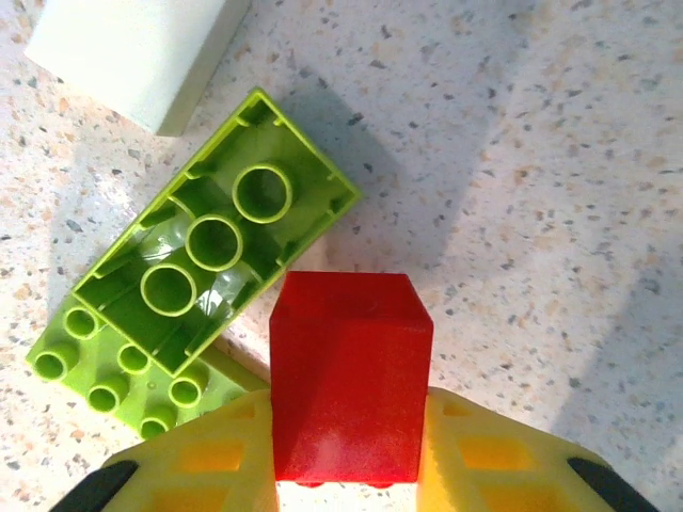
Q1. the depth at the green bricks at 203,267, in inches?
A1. ~3.7 inches

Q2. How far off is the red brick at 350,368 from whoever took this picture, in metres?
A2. ~0.083 metres

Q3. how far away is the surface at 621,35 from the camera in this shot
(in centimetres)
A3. ~10.4 centimetres

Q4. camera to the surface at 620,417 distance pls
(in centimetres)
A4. ~13.3 centimetres

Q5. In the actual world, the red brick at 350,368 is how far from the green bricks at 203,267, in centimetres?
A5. ~4.1 centimetres

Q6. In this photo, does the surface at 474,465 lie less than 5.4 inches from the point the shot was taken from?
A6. Yep

